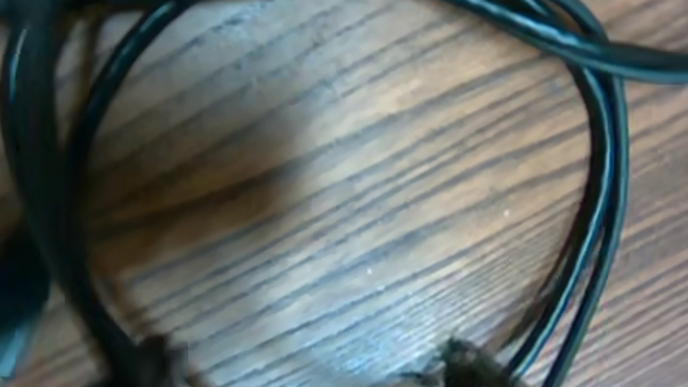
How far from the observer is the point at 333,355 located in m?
0.133

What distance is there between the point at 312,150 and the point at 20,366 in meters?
0.085

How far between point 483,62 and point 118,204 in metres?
0.096

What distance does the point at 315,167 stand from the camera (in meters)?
0.123

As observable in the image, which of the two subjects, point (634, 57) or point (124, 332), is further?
point (634, 57)

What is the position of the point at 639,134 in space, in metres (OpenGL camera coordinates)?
(0.084, 0.017, -0.147)

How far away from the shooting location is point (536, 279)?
146 mm

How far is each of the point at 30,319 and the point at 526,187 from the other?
0.127 meters

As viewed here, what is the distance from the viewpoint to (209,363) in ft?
0.409

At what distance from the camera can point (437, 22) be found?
0.125 meters

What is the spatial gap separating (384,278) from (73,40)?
93 millimetres

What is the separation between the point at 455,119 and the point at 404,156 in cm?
1.6

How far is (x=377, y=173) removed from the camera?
127mm

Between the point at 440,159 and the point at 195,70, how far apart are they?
6.5 cm

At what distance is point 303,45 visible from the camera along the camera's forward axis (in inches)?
4.60

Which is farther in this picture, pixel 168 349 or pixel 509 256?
pixel 509 256

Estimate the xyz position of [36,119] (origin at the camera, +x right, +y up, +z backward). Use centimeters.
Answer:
(-6.4, 1.6, -10.0)

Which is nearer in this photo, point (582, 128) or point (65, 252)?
point (65, 252)

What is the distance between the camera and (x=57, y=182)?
0.345ft

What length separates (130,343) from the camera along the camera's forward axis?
11.7cm

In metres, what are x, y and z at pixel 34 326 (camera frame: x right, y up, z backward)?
(-0.070, -0.030, -0.109)
